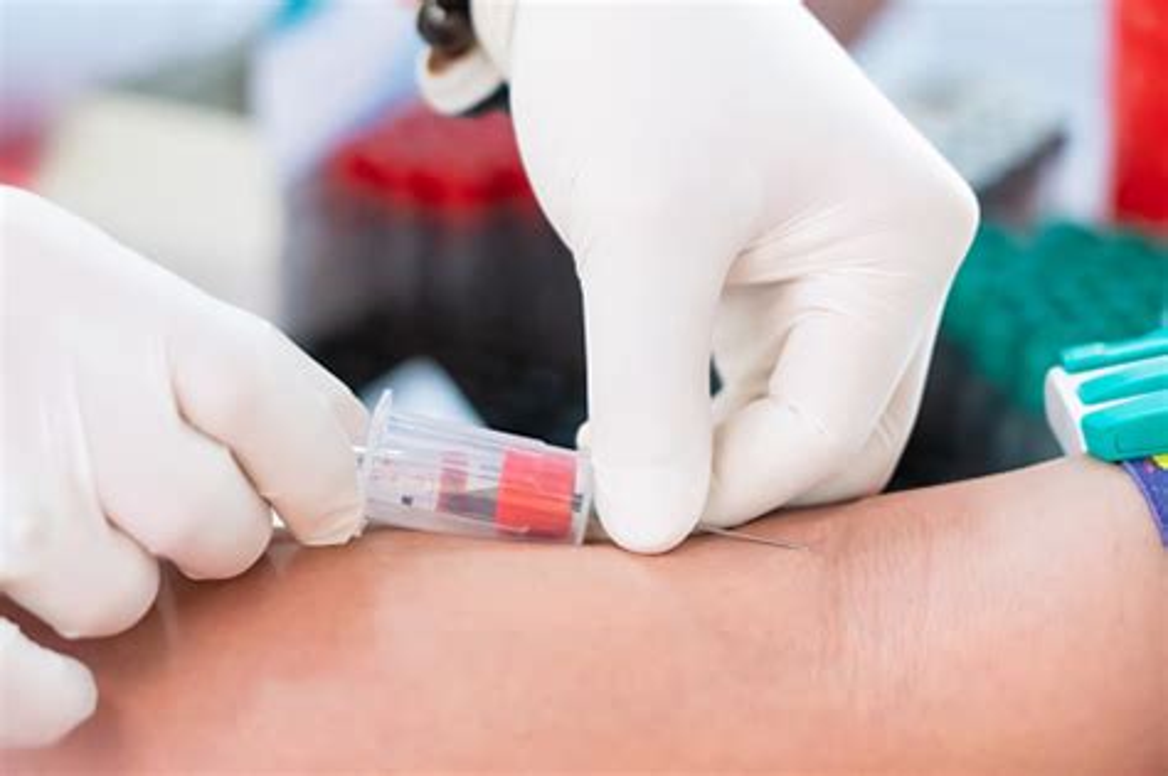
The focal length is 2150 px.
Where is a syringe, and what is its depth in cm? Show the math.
Position in the image: (479, 481)
Opposite edges: (356, 452), (799, 545)
Span in the image = √((799 - 356)² + (545 - 452)²) = 453 px
Actual span ≈ 8.7 cm
Depth = focal length · actual span / span in the image = 2150 · 8.7 / 453 = 41.3 cm
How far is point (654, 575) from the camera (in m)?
0.413
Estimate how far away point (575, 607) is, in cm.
40.5
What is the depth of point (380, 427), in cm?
40.8
